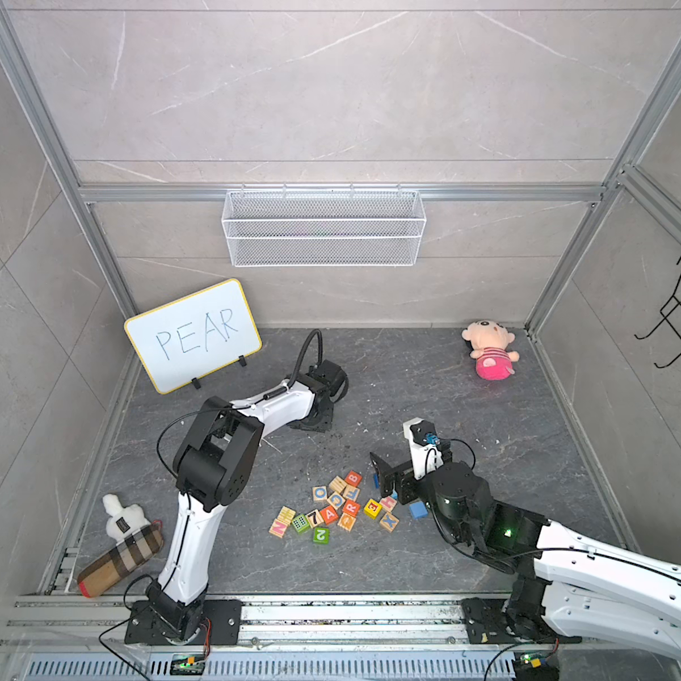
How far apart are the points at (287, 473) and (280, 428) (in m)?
0.298
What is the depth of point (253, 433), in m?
0.553
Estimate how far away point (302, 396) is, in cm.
70.2
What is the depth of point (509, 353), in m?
1.105
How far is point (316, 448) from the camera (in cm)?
98.4
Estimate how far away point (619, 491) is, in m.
0.957
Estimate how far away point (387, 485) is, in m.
0.683
